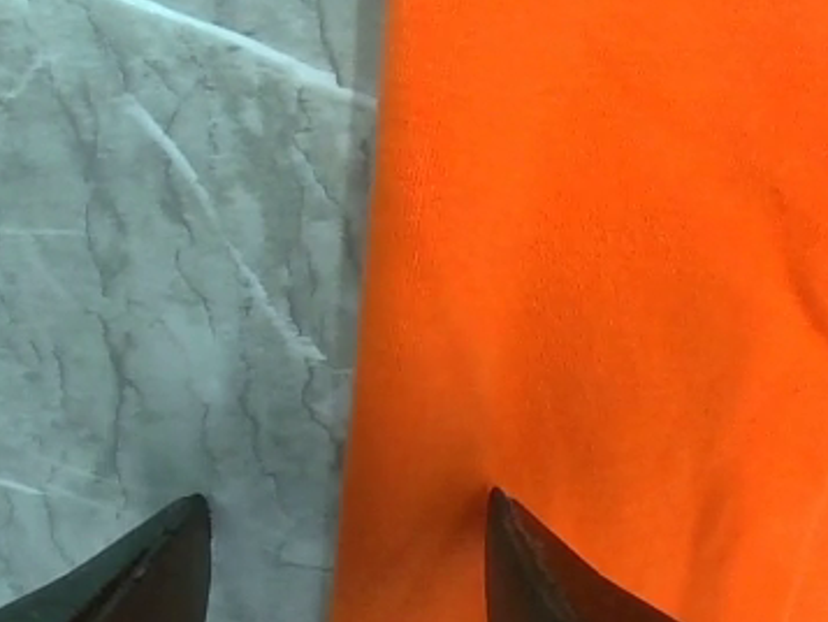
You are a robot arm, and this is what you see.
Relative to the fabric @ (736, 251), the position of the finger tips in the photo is lower.
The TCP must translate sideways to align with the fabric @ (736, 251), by 6 cm to the right.
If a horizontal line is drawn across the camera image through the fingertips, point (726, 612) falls below it.
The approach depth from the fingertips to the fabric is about 3 cm.
